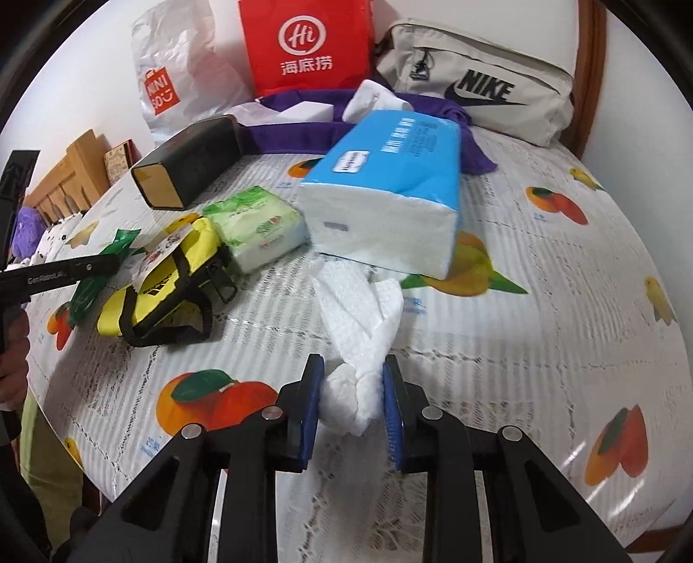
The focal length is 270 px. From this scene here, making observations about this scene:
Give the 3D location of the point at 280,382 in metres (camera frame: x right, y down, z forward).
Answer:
(-0.036, 0.044, 0.125)

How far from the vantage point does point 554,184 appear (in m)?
0.24

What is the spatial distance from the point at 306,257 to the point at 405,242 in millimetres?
67

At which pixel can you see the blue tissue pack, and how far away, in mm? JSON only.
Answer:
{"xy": [390, 186], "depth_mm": 125}

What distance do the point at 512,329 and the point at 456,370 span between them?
4.5cm

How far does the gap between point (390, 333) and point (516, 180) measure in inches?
9.50

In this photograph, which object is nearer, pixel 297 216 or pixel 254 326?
pixel 254 326

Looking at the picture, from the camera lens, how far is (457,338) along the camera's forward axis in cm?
13.4

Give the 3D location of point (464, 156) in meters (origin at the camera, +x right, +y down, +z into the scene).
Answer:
(0.114, -0.141, 0.229)

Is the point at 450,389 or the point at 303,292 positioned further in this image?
the point at 303,292

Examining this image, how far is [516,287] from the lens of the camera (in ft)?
0.50

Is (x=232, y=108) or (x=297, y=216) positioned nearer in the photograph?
(x=297, y=216)

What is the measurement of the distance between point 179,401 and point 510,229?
262 millimetres

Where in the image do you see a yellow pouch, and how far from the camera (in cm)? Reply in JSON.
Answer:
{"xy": [160, 286], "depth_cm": 14.0}

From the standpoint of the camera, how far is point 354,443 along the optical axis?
10.7 cm

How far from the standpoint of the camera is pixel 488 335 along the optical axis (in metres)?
0.13

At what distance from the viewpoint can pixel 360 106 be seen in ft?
0.88

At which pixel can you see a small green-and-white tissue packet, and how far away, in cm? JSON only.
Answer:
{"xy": [256, 225], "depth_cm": 15.6}

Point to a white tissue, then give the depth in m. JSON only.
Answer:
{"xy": [360, 321], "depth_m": 0.135}

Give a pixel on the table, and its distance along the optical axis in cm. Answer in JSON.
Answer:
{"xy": [542, 329], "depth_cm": 13.2}

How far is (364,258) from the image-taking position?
16.6cm

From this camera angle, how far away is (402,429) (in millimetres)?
70
